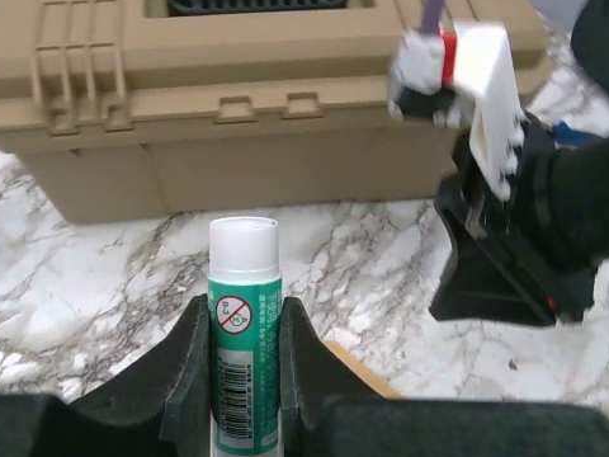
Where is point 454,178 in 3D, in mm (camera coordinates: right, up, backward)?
(72, 24, -244)

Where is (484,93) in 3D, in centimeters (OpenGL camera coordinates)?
(7.3, 5.5, -20.9)

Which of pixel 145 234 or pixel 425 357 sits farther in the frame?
pixel 145 234

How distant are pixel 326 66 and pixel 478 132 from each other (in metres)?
0.17

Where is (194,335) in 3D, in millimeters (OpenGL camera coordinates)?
(-25, -24, -109)

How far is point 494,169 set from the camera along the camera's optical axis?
0.23 m

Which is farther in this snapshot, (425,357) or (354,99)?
(425,357)

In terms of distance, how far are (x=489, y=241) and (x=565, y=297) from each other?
0.05 metres

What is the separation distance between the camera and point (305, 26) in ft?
1.16

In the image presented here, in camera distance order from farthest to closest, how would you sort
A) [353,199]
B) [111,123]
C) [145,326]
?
[353,199]
[145,326]
[111,123]

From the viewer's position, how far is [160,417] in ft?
0.21

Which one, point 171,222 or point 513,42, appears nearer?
point 513,42

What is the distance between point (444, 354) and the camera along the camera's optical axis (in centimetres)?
47.0

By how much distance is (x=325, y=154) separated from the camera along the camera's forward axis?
0.45 metres

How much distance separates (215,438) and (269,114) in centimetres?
27.5

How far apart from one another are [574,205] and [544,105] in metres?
0.48

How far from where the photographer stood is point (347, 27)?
35.6 cm

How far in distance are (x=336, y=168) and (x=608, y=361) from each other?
0.32 meters

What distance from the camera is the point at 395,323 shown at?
0.48m

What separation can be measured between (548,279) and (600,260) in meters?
0.02

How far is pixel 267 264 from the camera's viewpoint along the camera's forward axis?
0.12 metres

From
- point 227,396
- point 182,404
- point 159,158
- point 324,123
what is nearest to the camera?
point 182,404

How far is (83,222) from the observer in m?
0.49
